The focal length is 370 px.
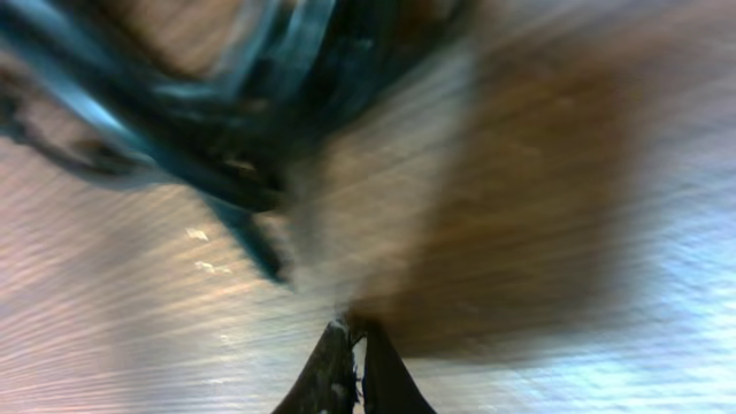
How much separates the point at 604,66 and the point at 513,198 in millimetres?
26

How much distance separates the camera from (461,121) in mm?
70

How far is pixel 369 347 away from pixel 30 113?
0.13m

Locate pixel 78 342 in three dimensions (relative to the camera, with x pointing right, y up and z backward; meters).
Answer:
(-0.130, -0.062, -0.168)

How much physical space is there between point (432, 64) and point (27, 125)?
0.13 metres

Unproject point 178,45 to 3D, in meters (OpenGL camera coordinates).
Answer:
(-0.044, 0.038, -0.087)

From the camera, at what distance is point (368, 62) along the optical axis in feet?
0.24

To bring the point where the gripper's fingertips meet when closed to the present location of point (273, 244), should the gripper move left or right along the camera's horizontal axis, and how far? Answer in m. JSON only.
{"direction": "left", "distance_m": 0.024}

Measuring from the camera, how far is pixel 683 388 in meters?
0.07

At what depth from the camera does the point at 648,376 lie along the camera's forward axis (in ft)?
0.24

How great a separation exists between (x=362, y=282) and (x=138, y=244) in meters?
0.08

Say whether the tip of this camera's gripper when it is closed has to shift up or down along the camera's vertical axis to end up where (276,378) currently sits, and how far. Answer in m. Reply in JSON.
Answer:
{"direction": "down", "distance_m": 0.022}

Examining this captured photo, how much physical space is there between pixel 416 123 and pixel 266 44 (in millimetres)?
36

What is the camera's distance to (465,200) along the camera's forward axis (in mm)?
76

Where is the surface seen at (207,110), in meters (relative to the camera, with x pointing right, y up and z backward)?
(-0.038, 0.023, -0.090)

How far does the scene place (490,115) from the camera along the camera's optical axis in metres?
0.07

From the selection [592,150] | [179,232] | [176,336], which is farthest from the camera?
[176,336]

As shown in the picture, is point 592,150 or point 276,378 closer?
point 592,150

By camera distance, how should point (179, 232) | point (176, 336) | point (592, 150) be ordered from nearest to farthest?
1. point (592, 150)
2. point (179, 232)
3. point (176, 336)

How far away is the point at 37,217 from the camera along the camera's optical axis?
0.461 ft

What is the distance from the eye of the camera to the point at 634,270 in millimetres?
68

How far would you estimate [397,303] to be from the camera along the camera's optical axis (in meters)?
0.09

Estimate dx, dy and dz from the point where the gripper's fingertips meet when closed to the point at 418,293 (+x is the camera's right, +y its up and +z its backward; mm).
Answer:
(13, 14, 6)

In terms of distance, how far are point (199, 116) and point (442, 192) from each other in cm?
6.1

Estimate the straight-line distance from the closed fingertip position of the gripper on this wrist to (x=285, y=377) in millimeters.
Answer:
41

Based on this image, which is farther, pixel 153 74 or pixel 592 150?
pixel 153 74
